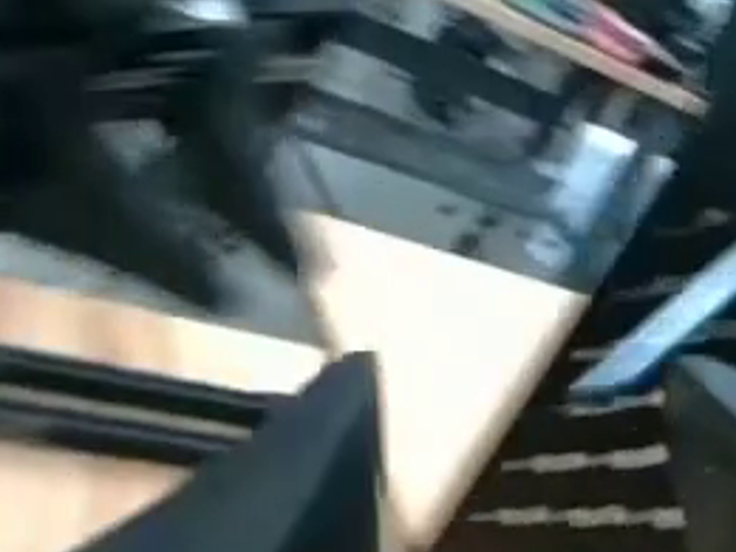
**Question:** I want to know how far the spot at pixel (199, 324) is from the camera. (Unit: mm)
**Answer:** Approx. 787 millimeters.

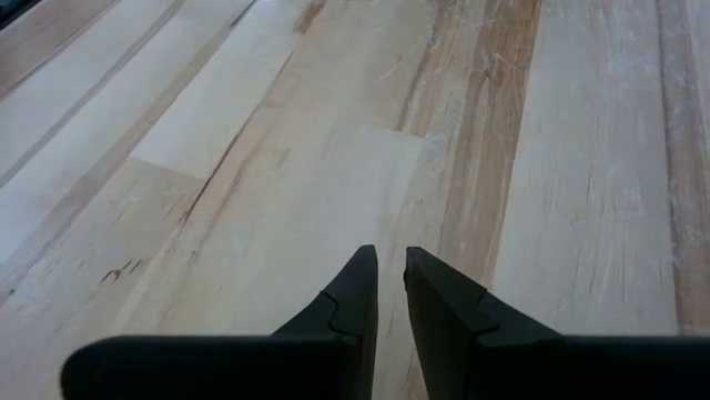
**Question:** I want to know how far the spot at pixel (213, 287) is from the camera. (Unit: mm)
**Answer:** Approx. 143 millimeters.

